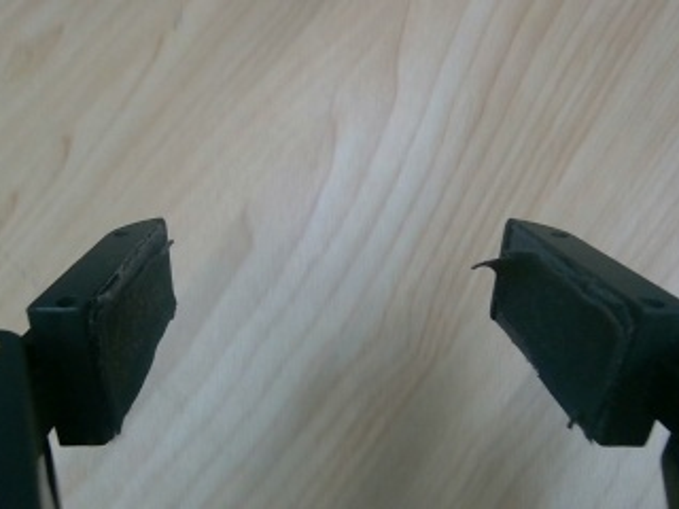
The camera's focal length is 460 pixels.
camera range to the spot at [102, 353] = 7.1 centimetres
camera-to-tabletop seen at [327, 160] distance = 17.3 centimetres
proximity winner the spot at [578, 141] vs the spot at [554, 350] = the spot at [554, 350]
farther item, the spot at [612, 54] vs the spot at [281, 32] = the spot at [281, 32]
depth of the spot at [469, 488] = 12.6 centimetres
